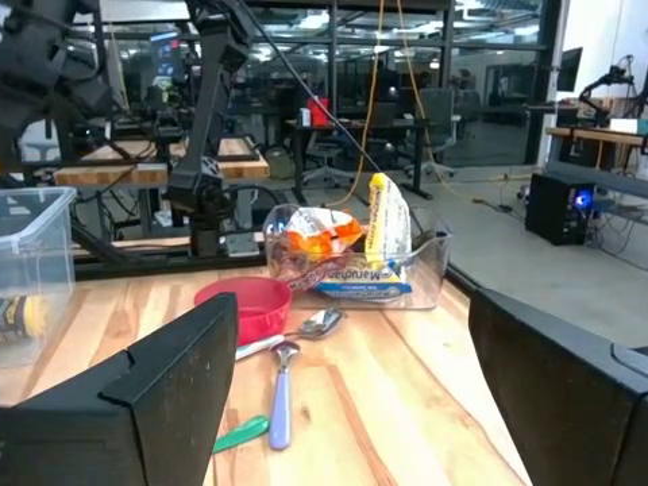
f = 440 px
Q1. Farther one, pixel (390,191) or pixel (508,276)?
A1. Pixel (508,276).

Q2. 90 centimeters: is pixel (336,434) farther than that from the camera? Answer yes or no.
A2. No.

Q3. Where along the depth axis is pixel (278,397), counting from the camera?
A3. 41.4 centimeters.

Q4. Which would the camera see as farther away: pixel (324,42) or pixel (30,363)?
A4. Pixel (324,42).

